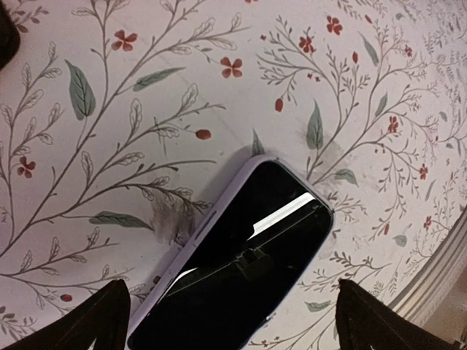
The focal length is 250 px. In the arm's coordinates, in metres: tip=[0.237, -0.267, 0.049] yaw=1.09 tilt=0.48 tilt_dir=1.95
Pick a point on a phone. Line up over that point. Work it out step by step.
Phone: pixel (255, 243)
Where the gripper would land: (211, 262)
Error right in the image ~ 0.026 m
Error up in the image ~ 0.008 m
Image right, in the arm's axes = (cos(yaw), sin(yaw)) = (cos(1.09), sin(1.09)) = (0.462, 0.887)
Image up, in the arm's axes = (-sin(yaw), cos(yaw)) = (-0.887, 0.462)
Move = error right * image right + error up * image up = 0.026 * (0.462, 0.887) + 0.008 * (-0.887, 0.462) = (0.005, 0.027) m
New position = tip + move = (0.237, -0.267) + (0.005, 0.027) = (0.242, -0.240) m
Length of the move = sqrt(0.005**2 + 0.027**2) = 0.027 m
Lined up to begin with (within 0.02 m)? 0.027 >= 0.02, so no
